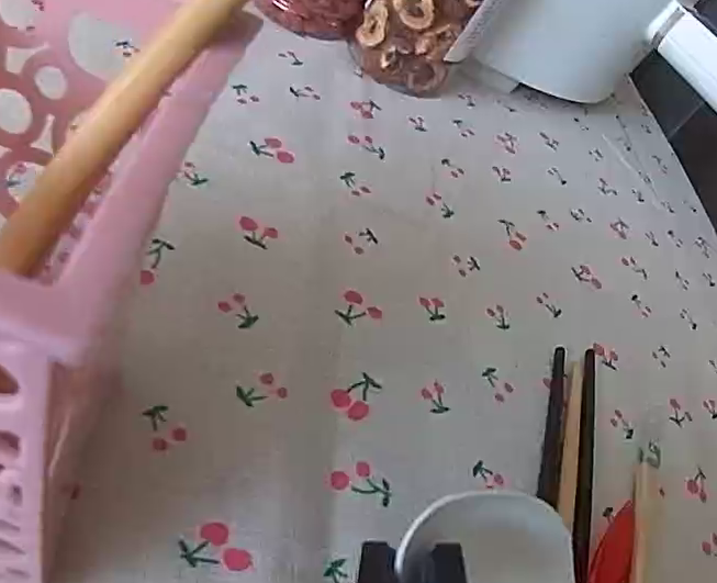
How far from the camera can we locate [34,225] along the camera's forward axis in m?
0.095

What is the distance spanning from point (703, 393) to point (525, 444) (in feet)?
0.423

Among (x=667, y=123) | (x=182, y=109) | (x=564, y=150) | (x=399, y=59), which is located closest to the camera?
(x=182, y=109)

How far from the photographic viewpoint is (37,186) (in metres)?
0.095

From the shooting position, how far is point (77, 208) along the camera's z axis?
0.097 meters

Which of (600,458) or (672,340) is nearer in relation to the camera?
(600,458)

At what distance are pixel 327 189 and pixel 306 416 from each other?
10.0 cm

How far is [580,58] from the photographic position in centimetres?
36.3

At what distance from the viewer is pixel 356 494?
0.572 feet

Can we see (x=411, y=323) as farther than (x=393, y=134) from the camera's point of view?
No

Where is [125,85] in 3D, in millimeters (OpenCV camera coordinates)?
(-35, -32, 94)

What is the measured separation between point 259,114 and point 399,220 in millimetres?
70

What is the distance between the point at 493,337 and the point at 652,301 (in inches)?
4.85

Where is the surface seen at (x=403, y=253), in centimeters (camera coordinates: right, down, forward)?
(1.6, -1.4, 25.0)

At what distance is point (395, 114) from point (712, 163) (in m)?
0.559

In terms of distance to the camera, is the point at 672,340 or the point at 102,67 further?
the point at 672,340

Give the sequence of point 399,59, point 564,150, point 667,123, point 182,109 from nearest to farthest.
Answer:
1. point 182,109
2. point 399,59
3. point 564,150
4. point 667,123

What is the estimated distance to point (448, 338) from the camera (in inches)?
9.10

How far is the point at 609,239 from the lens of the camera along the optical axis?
33.4 cm

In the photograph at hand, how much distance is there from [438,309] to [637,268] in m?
0.148

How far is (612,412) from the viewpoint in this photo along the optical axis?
0.806ft

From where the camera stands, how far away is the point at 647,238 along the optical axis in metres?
0.357

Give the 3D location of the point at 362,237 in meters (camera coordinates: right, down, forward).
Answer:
(0.001, -0.020, 0.245)
